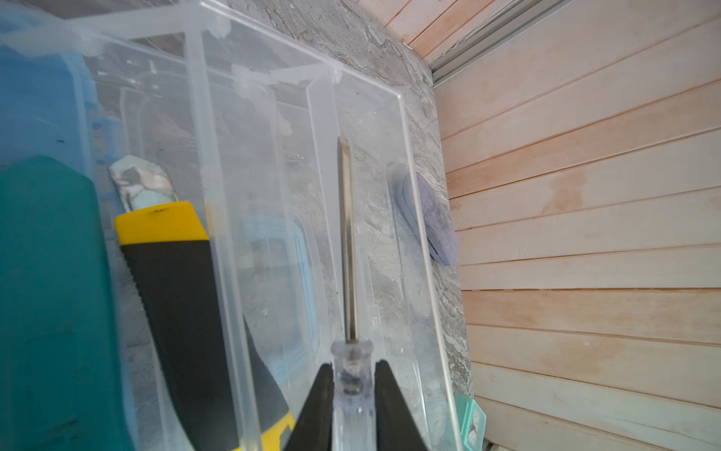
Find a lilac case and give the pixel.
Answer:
[429,218]

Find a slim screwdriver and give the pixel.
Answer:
[347,234]

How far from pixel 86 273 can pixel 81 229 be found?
0.050 feet

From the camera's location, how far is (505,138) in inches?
19.03

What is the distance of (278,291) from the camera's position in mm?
228

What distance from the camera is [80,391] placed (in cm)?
8.4

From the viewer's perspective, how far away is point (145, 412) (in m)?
0.15

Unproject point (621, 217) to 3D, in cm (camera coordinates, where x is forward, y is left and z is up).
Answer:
(37.8, -40.4, 2.3)

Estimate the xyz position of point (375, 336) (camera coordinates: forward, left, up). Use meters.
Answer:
(0.304, -0.027, -0.116)

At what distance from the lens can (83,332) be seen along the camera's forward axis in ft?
0.29

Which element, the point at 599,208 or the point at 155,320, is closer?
the point at 155,320

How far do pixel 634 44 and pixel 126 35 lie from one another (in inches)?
23.32

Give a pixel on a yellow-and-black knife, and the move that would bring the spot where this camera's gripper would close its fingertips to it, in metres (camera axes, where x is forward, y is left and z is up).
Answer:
[175,281], offset (0.012, 0.073, 0.032)

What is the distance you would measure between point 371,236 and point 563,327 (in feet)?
1.23

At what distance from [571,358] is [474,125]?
431mm

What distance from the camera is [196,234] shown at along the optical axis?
11.3 centimetres

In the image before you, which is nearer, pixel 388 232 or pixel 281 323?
pixel 281 323

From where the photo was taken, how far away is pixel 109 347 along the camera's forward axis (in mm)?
91

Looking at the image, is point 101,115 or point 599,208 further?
point 599,208

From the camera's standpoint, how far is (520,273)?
469 mm

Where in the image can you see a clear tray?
[273, 164]
